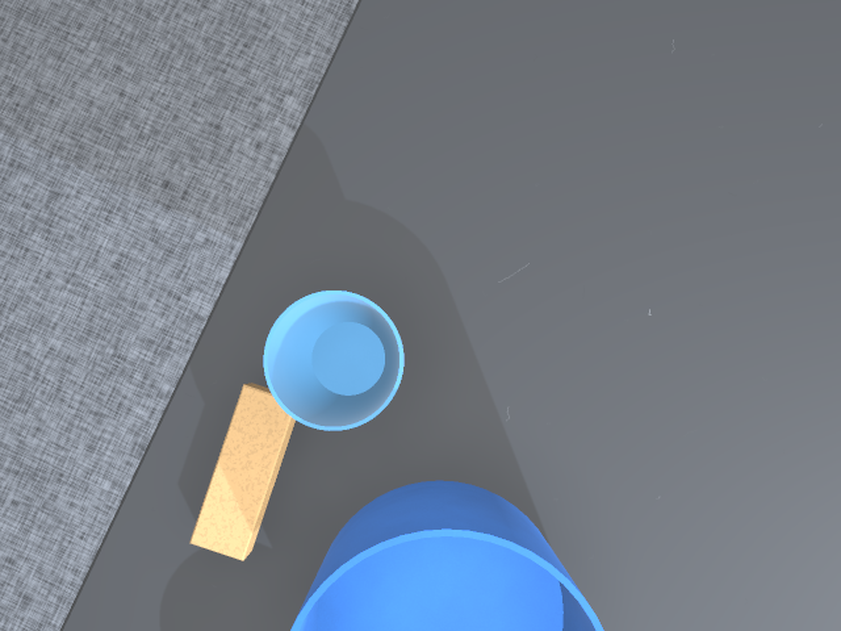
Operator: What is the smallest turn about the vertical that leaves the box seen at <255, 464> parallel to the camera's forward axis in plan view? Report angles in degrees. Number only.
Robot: 18
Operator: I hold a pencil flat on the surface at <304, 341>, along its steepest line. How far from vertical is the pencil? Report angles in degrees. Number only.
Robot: 16
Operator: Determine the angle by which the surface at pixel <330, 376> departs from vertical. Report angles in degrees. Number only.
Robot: 90
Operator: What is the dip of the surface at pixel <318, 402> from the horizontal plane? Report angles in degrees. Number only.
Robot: 78
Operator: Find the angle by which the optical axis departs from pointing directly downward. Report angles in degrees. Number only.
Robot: 3
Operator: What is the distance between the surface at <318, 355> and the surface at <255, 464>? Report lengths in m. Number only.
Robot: 0.06
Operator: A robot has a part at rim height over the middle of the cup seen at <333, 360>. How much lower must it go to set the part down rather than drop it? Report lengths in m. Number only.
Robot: 0.06
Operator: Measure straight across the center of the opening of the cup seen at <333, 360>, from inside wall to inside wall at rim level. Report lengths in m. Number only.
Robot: 0.05
